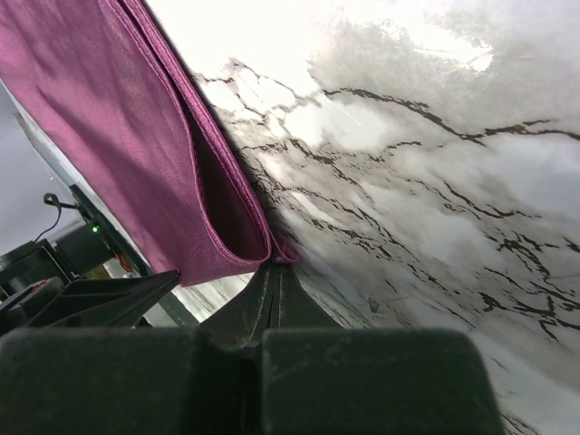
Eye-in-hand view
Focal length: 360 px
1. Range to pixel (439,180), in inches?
2.9 inches.
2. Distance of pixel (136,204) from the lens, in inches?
10.1 inches.
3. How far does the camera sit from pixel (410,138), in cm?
7.4 centimeters.
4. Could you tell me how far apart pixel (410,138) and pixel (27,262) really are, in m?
0.511 meters.
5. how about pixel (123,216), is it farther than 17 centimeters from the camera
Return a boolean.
True
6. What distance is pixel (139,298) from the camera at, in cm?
25.1 centimeters.
